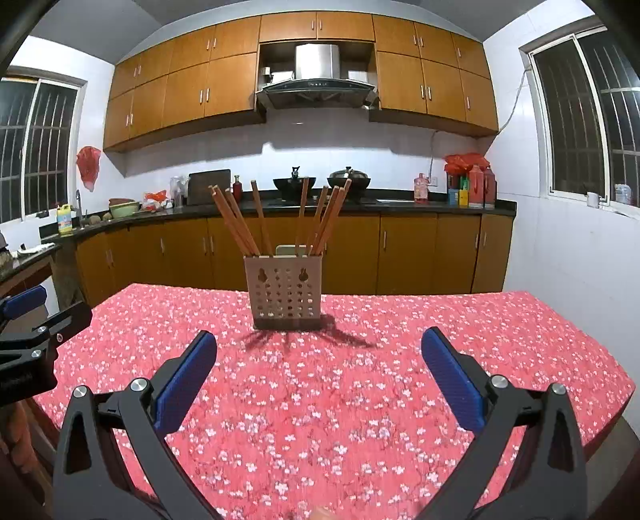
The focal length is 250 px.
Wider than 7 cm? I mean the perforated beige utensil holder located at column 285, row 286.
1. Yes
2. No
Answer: 1
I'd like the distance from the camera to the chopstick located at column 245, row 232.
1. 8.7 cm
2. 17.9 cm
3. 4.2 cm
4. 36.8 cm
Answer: 4
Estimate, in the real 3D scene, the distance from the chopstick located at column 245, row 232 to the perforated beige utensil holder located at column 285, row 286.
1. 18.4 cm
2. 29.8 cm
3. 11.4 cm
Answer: 3
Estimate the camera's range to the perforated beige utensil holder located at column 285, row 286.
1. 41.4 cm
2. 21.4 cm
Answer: 1
